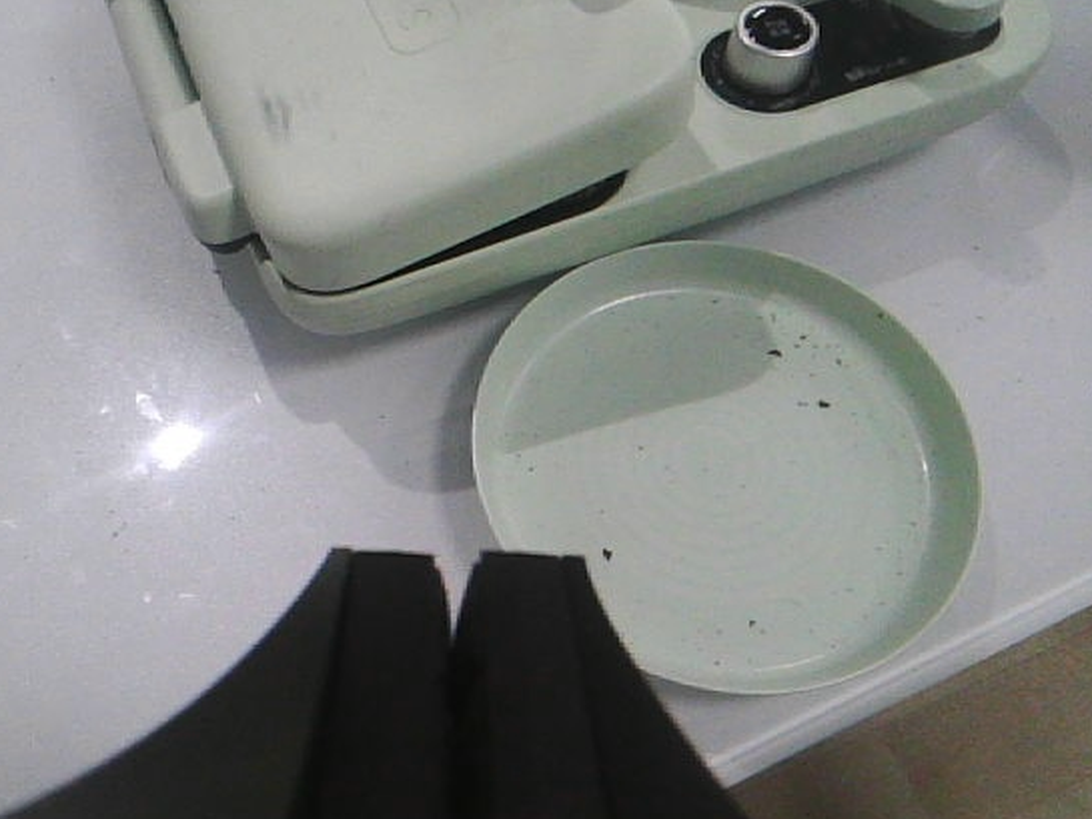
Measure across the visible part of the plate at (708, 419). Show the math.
True size ≈ 18.6 cm
Edge pixels: (539, 294), (922, 625)
Apparent size = sqrt((922 - 539)^2 + (625 - 294)^2) = 506 px
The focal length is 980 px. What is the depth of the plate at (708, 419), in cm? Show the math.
Depth = focal length * true size / apparent size = 980 * 18.6 / 506 = 36.0 cm
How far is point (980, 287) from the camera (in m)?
0.432
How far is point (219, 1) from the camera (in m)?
0.368
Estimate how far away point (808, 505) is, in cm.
38.0
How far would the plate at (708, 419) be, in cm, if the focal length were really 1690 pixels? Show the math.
Depth = focal length * true size / apparent size = 1690 * 18.6 / 506 = 62.1 cm
